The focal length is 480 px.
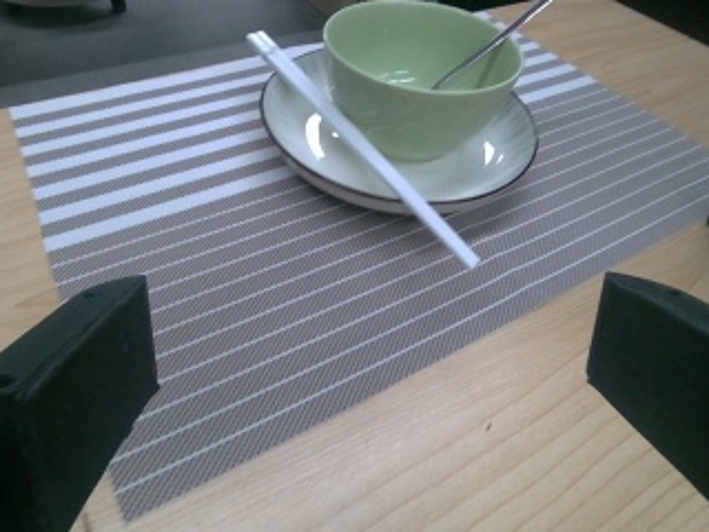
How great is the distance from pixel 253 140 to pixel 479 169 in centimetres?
15.4

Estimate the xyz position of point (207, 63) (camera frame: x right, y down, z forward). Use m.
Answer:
(-0.461, -0.633, 1.468)

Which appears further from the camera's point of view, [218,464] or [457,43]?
[457,43]

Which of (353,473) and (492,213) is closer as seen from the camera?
(353,473)

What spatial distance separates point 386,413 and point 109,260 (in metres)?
0.166

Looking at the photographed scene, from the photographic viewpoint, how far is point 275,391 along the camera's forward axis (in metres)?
0.217

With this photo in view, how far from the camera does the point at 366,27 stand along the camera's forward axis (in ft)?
1.064

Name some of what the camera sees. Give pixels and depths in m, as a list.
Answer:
- white chopstick (362,142): 0.281 m
- white plate (450,180): 0.313 m
- green bowl (422,67): 0.344 m
- spoon (495,43): 0.307 m

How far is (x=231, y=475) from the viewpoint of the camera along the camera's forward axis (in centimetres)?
19.2

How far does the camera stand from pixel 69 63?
1.396m

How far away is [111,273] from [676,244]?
335 millimetres

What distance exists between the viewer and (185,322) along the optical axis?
0.765ft

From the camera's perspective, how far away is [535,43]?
0.473 meters

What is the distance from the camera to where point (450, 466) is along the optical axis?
206 mm

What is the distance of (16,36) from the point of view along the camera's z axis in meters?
1.459

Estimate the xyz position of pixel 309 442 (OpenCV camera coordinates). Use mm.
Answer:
(-20, 76, 205)

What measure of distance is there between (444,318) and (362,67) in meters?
0.187

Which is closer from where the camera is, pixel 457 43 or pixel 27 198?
pixel 27 198
